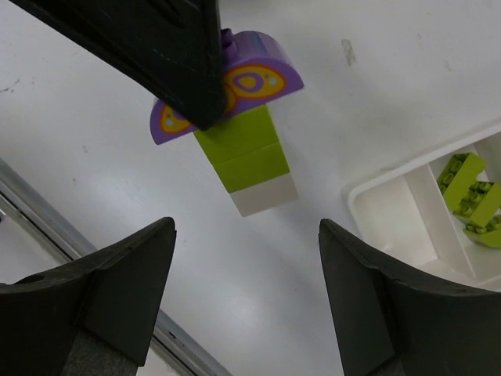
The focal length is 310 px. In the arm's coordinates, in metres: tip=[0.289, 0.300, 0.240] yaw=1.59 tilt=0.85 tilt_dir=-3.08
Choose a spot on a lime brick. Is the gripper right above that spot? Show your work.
Lime brick: at (244, 171)
Spot straight below the gripper: (263, 197)
Offset right in the picture: about 0.000 m
Offset up in the picture: about 0.026 m
Picture right, in the arm's axes = (cos(yaw), sin(yaw)) = (cos(1.59), sin(1.59)) = (-0.019, 1.000)
Picture up, in the arm's axes = (-sin(yaw), cos(yaw)) = (-1.000, -0.019)
Move = offset right * picture right + offset up * picture up = 0.000 * (-0.019, 1.000) + 0.026 * (-1.000, -0.019) = (-0.026, 0.000) m
New position = tip + move = (0.289, 0.300) + (-0.026, 0.000) = (0.263, 0.300) m
Distance to move = sqrt((-0.026)^2 + 0.000^2) = 0.026 m
Lined up (within 0.02 m)? 0.026 >= 0.02, so no
